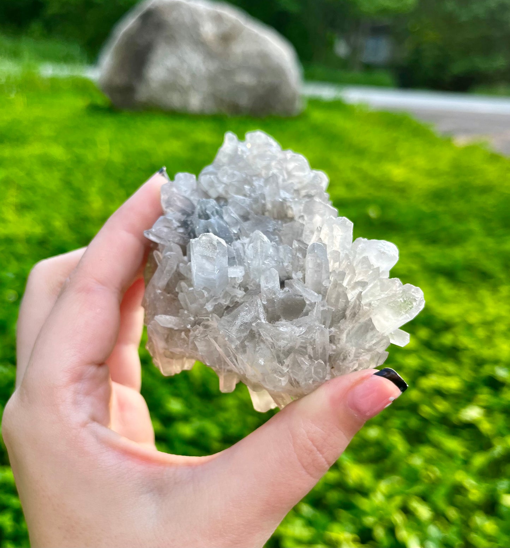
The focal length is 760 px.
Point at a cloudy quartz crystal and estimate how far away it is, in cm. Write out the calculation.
Pixel: (269, 278)
Edges: (161, 197), (382, 361)
Size in the image = √((382 − 161)² + (361 − 197)²) = 275 px
Real size ≈ 8.3 cm
Distance from the camera = focal length × real size ÷ size in the image = 760 × 8.3 ÷ 275 = 22.9 cm
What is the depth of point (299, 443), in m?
0.203
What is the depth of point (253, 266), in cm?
22.8
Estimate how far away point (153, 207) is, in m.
0.257
